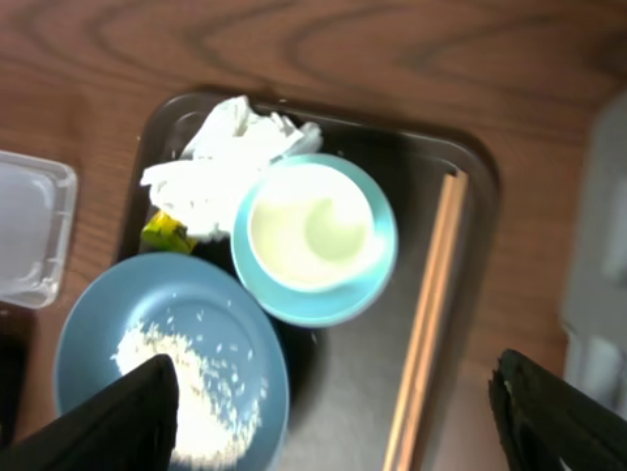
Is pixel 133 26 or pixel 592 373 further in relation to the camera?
pixel 133 26

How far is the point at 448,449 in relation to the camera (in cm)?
31.7

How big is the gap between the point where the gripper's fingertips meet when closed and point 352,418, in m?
0.266

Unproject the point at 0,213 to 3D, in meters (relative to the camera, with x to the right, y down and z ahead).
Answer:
(-0.309, -0.021, 0.426)

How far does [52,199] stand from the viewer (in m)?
0.411

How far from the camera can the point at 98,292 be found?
13.50 inches

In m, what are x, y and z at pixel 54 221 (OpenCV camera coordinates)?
(-0.247, -0.013, 0.411)

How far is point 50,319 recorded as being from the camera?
1.356ft

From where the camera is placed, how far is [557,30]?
30.4 cm

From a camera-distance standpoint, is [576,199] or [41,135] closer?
[576,199]

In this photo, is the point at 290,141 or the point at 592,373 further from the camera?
the point at 290,141

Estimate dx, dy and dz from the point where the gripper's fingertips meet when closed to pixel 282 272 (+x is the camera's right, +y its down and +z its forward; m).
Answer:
(-0.025, -0.008, 0.208)

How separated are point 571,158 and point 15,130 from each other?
50.9cm

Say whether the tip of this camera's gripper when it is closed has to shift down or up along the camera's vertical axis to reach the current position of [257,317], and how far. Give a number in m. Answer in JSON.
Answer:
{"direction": "down", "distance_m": 0.026}

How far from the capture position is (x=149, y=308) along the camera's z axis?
0.375 m

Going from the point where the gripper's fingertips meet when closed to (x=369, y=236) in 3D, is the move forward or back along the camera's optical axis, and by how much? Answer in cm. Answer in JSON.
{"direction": "forward", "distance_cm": 20.0}

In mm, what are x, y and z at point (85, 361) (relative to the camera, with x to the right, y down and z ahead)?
(-193, 107, 365)

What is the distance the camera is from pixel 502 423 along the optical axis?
0.289ft

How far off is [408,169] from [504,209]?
78 millimetres

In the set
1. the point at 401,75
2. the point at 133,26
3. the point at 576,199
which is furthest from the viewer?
the point at 133,26

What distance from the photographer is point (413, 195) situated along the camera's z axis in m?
0.327

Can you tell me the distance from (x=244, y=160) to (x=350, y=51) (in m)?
0.126

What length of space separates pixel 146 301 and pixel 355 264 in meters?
0.190

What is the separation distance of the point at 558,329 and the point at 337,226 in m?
0.176

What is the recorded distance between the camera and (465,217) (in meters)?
0.315

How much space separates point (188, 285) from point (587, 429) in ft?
1.060

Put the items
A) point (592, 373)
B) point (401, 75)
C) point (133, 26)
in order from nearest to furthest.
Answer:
point (592, 373)
point (401, 75)
point (133, 26)
